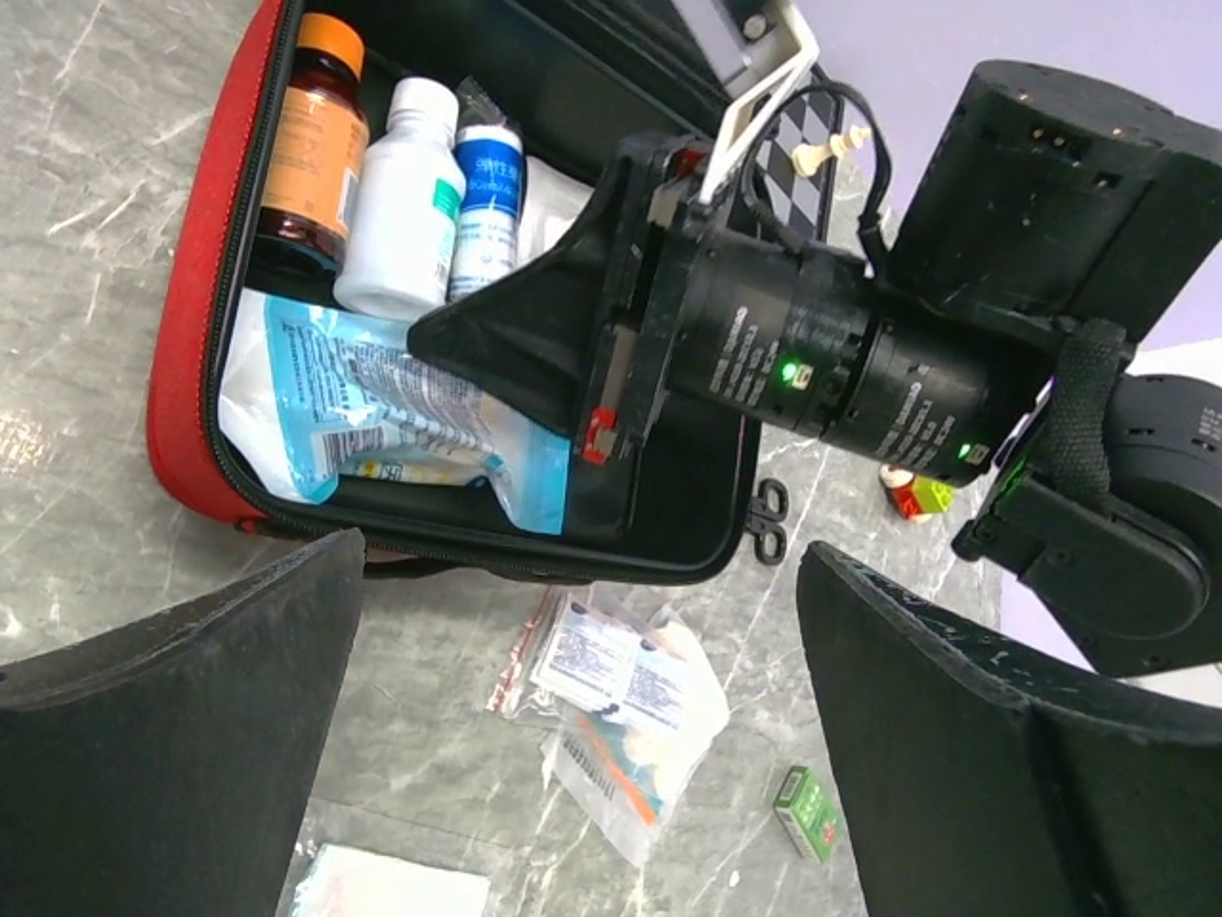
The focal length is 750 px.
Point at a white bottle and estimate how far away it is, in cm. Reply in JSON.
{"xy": [413, 186], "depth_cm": 30.3}
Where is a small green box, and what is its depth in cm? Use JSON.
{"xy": [808, 812], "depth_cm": 51.2}
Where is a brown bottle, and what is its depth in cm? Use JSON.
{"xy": [325, 128], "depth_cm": 28.0}
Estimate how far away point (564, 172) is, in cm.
40.4
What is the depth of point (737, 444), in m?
0.38
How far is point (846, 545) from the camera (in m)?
0.62
